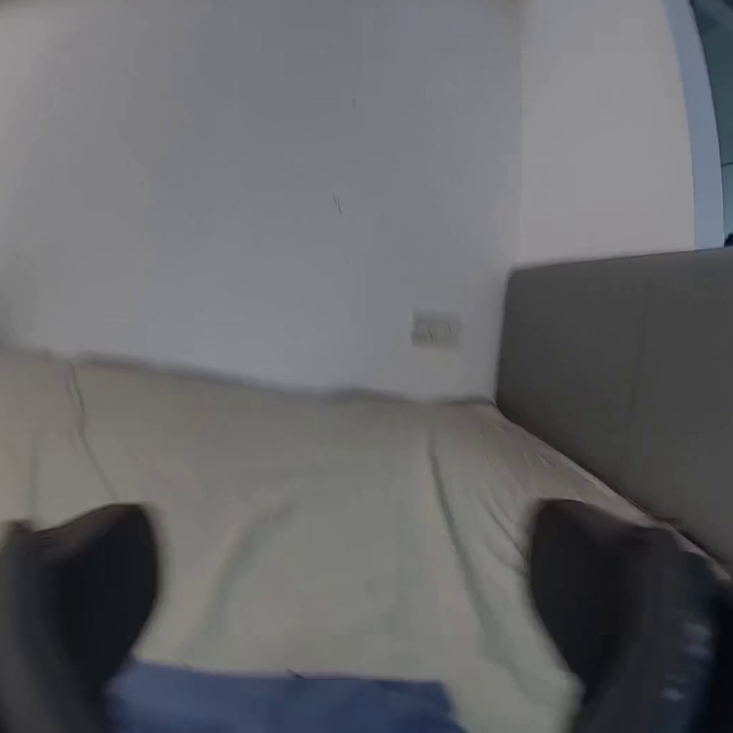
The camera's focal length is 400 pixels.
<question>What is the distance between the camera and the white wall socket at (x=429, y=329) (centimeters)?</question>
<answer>142.1</answer>
